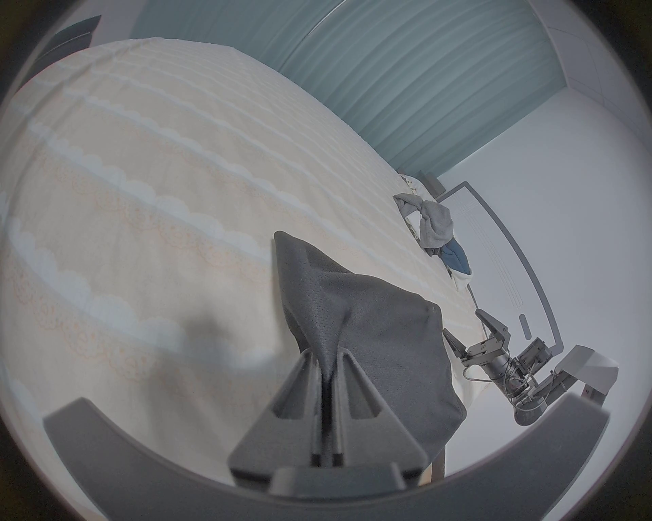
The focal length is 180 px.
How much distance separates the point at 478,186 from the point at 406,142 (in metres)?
0.738

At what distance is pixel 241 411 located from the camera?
69 mm

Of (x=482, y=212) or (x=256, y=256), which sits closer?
(x=256, y=256)

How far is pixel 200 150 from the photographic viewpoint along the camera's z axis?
12.9 cm

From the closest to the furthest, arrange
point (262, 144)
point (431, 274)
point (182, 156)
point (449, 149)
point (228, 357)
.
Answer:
point (228, 357), point (182, 156), point (262, 144), point (431, 274), point (449, 149)

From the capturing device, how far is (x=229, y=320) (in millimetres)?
91

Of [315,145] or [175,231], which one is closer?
[175,231]

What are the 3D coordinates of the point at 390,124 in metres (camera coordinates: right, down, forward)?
(0.543, -1.130, 1.179)

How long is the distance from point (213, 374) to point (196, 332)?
0.92 inches

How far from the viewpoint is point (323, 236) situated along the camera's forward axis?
19.2 centimetres

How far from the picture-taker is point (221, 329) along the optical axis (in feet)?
0.281

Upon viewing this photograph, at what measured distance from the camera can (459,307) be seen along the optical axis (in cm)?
56.2

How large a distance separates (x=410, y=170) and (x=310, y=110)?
143.1 cm

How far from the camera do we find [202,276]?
0.302ft

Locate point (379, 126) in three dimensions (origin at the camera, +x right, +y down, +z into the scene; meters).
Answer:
(0.453, -1.113, 1.202)

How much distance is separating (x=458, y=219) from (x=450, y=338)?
1.243 m

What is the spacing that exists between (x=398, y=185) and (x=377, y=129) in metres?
0.784

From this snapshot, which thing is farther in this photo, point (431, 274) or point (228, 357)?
point (431, 274)

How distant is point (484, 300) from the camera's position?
83.5cm

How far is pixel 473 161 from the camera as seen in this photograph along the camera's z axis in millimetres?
1213

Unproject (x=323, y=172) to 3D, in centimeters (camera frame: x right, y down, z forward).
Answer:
(-0.3, -14.7, 27.6)

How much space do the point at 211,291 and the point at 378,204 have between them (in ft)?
1.295

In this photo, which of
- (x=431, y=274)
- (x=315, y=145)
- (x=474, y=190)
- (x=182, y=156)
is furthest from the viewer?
(x=474, y=190)
